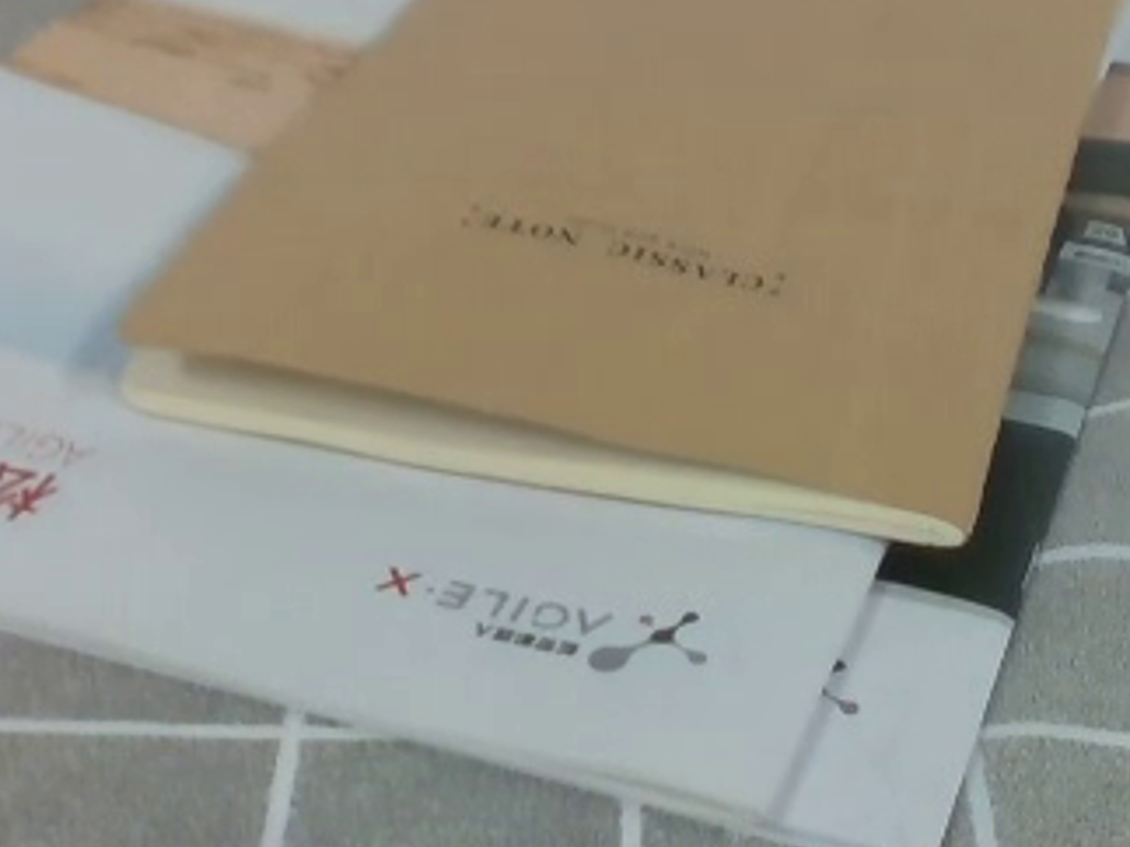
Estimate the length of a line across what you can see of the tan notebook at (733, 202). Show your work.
Actual size ~ 14.3 cm
Endpoints: (284, 133), (1045, 250)
Size in the image = sqrt((1045 - 284)**2 + (250 - 133)**2) = 770 px
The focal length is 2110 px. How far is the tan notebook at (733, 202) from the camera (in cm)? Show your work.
Distance = focal length * actual size / size in the image = 2110 * 14.3 / 770 = 39.2 cm
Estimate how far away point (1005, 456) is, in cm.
35.0
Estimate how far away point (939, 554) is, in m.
0.330
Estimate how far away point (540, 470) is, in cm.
33.4
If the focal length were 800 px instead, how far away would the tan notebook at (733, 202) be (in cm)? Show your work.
Distance = focal length * actual size / size in the image = 800 * 14.3 / 770 = 14.9 cm
